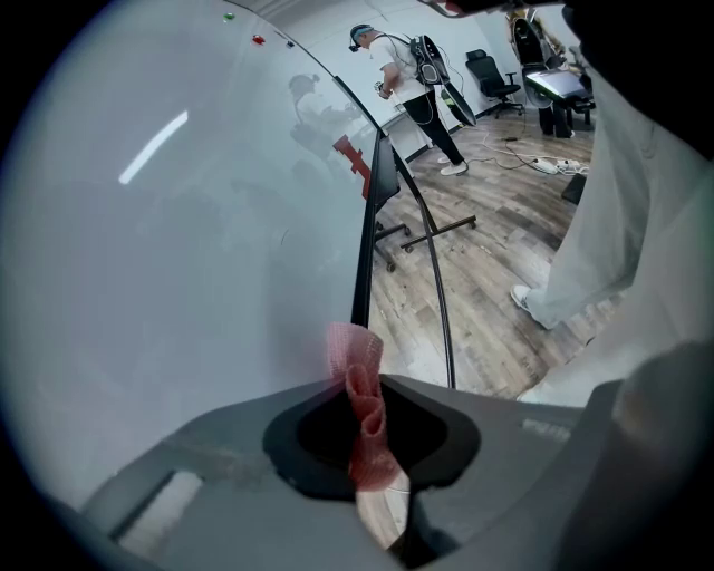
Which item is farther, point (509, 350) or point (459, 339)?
point (459, 339)

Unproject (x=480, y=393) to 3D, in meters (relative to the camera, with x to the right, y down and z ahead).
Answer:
(0.532, 0.474, 0.587)

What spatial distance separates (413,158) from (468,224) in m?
1.920

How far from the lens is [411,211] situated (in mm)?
1546

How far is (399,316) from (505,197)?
46.60 inches

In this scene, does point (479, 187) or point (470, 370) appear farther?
point (479, 187)

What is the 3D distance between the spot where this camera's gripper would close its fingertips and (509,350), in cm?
85.1

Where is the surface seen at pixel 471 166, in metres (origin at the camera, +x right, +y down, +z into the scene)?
(1.125, -1.234, 1.324)

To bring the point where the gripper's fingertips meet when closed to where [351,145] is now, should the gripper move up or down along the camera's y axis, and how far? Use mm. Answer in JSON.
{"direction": "up", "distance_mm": 315}

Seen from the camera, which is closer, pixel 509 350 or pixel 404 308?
pixel 509 350

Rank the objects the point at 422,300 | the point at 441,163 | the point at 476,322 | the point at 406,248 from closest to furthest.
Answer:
the point at 476,322, the point at 422,300, the point at 406,248, the point at 441,163

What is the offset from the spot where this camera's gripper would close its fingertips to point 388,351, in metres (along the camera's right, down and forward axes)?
(0.159, 0.338, 0.865)

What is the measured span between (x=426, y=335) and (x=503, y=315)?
414mm

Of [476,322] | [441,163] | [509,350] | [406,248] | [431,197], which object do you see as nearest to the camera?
[509,350]

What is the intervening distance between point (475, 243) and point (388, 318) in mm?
753

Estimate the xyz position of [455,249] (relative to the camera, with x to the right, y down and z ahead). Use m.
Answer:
(0.631, -0.254, 1.027)

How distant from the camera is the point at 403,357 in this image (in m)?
0.903

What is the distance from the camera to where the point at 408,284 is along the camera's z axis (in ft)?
3.705

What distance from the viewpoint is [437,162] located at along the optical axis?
1.733 meters

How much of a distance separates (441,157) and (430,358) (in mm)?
2342

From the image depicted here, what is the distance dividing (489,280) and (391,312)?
62.6 centimetres

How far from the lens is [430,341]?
2.813ft

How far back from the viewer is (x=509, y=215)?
86.3 cm

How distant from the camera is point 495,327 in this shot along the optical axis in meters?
0.676

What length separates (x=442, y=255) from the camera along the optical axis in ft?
3.513

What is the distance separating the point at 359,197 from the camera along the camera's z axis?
0.689 feet
